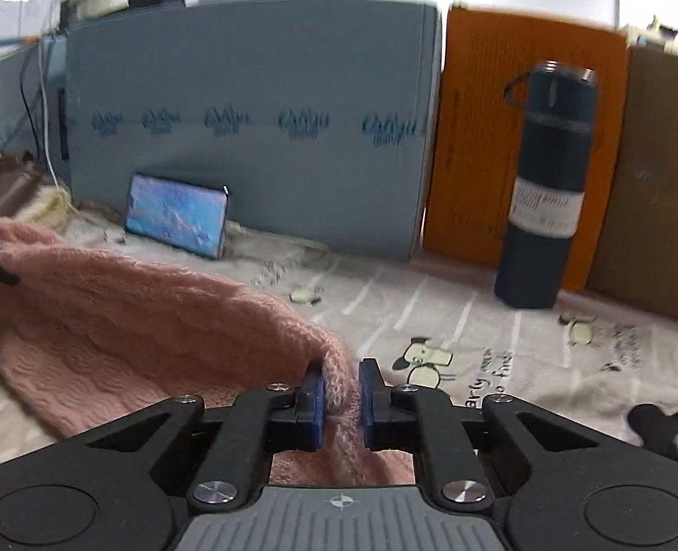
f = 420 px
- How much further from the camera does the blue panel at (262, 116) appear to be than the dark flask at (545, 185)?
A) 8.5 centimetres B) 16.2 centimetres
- A) 8.5 centimetres
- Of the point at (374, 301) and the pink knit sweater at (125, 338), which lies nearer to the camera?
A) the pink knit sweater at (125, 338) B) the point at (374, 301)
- A) the pink knit sweater at (125, 338)
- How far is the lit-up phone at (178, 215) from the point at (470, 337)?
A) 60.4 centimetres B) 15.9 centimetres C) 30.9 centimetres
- C) 30.9 centimetres
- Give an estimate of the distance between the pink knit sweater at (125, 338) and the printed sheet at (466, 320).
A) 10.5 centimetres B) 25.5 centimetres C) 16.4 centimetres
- B) 25.5 centimetres
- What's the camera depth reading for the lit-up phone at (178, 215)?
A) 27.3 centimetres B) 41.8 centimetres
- B) 41.8 centimetres
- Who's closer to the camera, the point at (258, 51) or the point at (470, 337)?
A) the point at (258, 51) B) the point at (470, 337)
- B) the point at (470, 337)
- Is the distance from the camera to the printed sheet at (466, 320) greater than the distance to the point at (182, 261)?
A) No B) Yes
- A) No
